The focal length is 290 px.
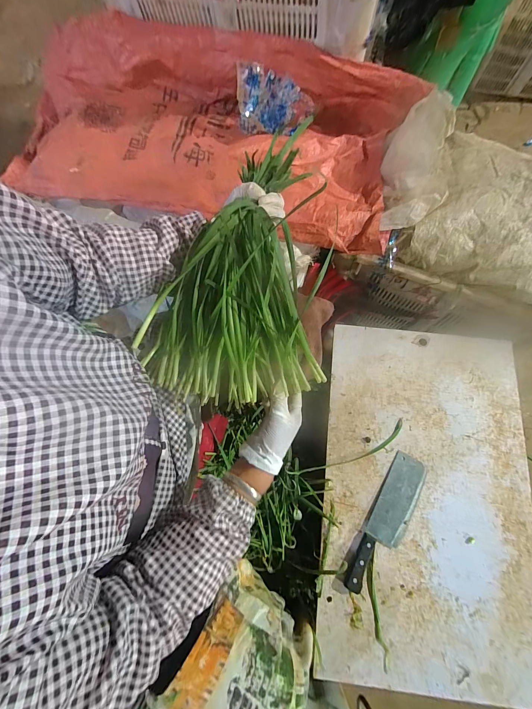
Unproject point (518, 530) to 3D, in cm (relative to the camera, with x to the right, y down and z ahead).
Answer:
(47.9, 33.6, 50.0)

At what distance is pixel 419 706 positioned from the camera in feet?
2.008

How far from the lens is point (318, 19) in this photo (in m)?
0.650

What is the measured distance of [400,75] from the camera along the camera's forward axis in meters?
0.677

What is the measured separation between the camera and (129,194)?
651 millimetres

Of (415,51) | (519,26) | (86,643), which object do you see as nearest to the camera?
(86,643)

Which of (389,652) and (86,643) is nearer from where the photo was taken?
(86,643)

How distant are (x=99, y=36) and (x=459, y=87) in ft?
3.466

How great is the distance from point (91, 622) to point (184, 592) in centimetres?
9.3

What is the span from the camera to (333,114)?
0.767m

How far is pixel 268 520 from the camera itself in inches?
22.58

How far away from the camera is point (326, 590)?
0.487 meters

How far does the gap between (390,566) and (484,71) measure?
7.088ft

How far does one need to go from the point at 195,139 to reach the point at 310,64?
30.3 cm

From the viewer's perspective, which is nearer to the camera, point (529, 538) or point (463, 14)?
point (529, 538)

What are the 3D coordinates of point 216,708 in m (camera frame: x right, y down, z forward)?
(-0.060, 0.435, 0.319)

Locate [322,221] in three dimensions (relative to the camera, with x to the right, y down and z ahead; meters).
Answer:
(0.122, -0.276, 0.626)

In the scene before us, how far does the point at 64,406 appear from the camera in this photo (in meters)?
0.216

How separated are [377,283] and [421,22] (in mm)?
891

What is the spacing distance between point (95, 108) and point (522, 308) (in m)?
1.111

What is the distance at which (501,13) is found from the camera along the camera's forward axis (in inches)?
30.61

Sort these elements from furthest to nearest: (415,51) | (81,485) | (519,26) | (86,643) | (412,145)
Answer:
(519,26)
(415,51)
(412,145)
(86,643)
(81,485)

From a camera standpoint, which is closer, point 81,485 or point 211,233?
point 81,485
